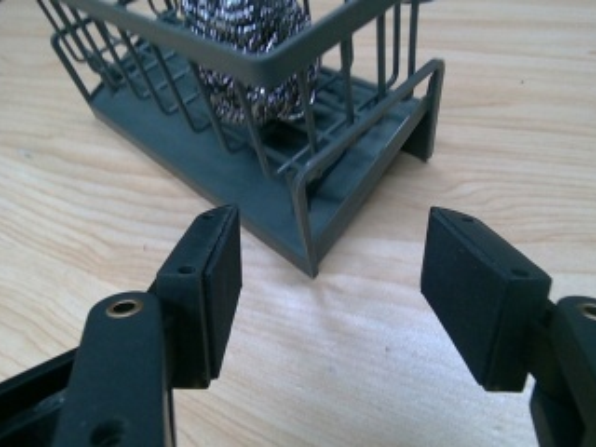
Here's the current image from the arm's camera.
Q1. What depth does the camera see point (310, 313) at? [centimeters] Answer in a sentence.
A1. Point (310, 313) appears at a camera distance of 17.1 centimeters.

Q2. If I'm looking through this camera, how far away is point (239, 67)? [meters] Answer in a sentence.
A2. The distance between the lens and point (239, 67) is 0.113 meters.

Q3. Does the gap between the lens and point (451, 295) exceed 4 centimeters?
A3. Yes

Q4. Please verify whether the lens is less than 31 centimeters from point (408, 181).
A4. Yes

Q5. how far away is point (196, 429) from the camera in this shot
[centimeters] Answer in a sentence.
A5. Looking through the camera, point (196, 429) is about 15.0 centimeters away.

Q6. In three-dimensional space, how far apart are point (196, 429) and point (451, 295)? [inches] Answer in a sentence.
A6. The distance of point (196, 429) from point (451, 295) is about 4.4 inches.

